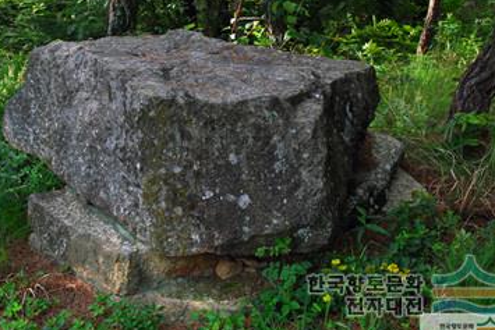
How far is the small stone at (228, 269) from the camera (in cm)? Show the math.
Edge pixels: (214, 269), (242, 269)
Physical span ~ 13.3 cm
Apparent span = 242 - 214 = 28 px
Focal length ~ 630 px
Depth = focal length * physical span / apparent span = 630 * 13.3 / 28 = 299.2 cm
